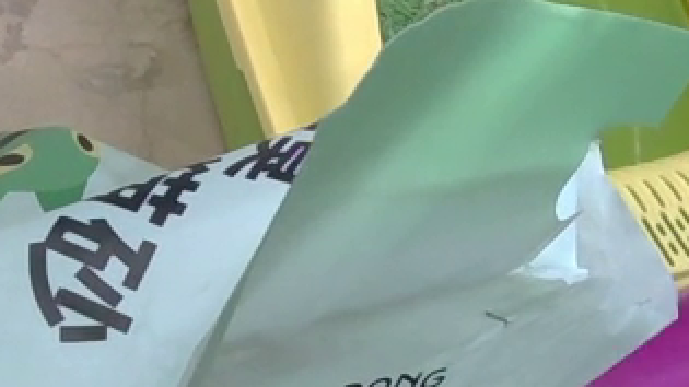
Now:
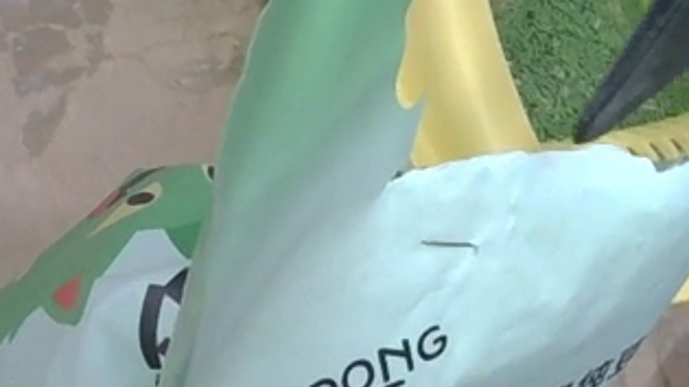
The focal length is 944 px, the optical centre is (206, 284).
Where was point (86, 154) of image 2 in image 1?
out of view
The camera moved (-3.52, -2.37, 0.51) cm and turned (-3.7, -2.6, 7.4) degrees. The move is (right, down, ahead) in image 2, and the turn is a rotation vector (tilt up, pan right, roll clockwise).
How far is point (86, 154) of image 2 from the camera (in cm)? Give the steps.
Match in image 1: out of view, so can't triangulate
Estimated depth ≈ 40.2 cm
